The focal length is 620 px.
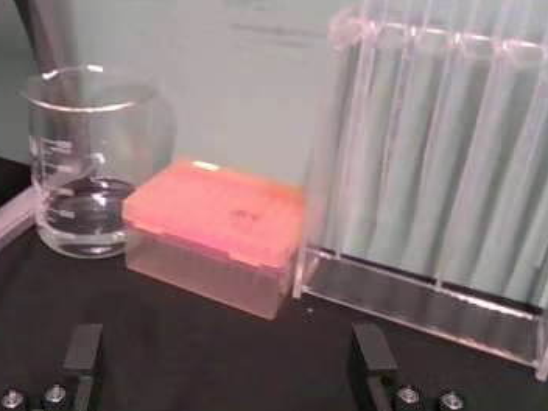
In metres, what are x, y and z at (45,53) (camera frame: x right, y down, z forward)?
(-0.167, -0.111, 0.426)

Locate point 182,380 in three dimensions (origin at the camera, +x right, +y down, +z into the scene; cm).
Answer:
(-5.1, 9.6, 34.4)

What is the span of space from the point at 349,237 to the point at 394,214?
39mm

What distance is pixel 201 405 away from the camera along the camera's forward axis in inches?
13.02

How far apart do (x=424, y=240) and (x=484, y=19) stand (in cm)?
15.4

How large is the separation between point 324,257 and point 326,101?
11.6 centimetres

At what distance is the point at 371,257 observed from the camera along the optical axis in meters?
0.460

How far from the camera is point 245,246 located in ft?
1.248

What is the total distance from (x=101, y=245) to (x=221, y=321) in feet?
0.341

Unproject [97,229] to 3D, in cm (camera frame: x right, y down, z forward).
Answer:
(-12.3, 1.7, 41.8)

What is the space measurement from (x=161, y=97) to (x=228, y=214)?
0.395 feet

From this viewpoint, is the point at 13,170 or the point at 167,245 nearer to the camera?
the point at 167,245

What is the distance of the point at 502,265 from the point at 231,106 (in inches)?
8.37

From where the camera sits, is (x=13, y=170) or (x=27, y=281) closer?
(x=27, y=281)

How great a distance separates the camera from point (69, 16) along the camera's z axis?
457 mm

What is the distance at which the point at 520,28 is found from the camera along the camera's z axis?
349 millimetres

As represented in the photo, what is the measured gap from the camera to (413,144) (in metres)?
0.410

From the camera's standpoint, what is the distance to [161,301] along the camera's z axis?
0.399m

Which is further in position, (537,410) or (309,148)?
(309,148)

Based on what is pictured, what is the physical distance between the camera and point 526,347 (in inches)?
15.63

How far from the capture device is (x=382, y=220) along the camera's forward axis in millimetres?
444
